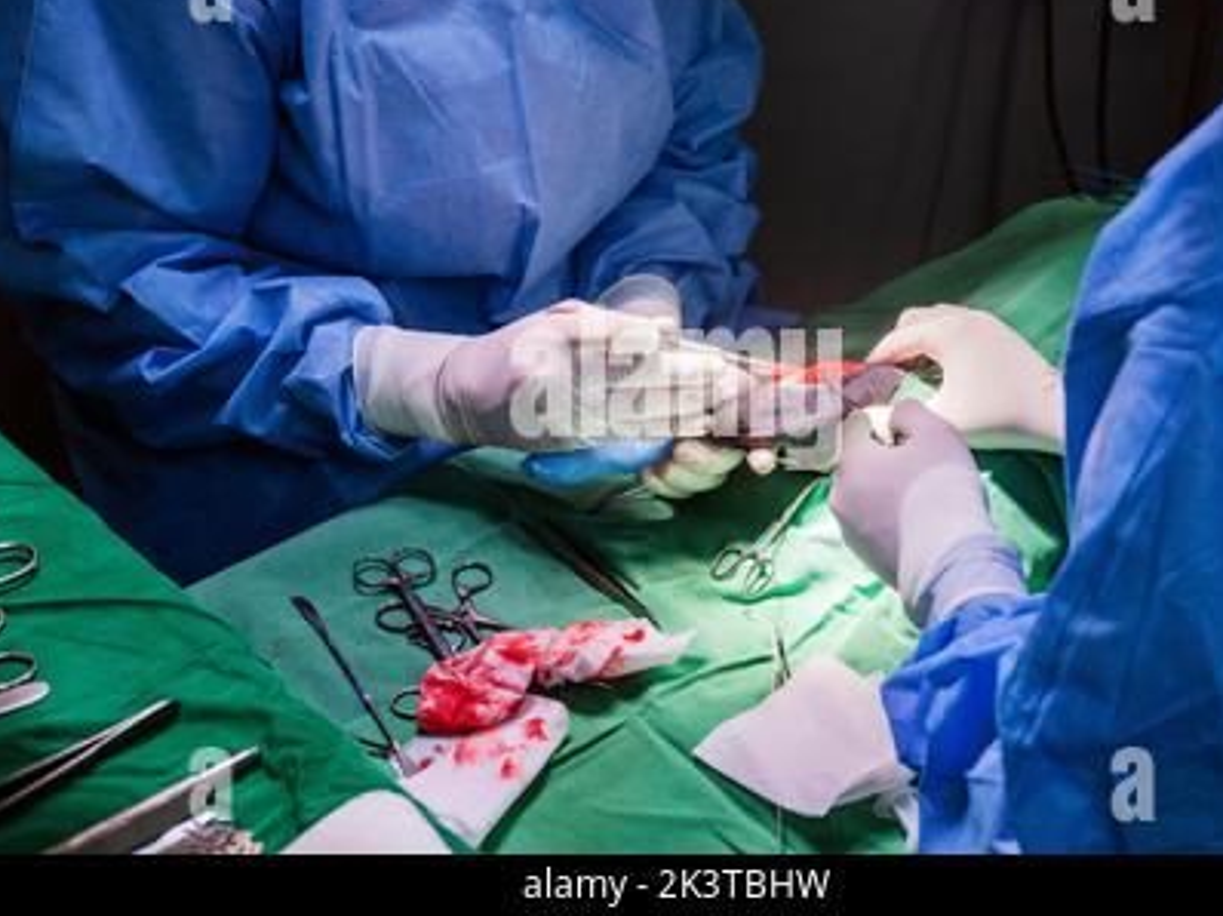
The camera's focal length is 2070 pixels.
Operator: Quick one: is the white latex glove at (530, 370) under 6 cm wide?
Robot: no
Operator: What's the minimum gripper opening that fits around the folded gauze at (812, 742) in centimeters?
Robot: approx. 10.8 cm
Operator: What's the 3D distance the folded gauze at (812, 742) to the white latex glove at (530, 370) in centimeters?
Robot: approx. 32.4 cm
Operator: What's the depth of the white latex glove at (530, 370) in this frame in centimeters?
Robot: approx. 133.0 cm
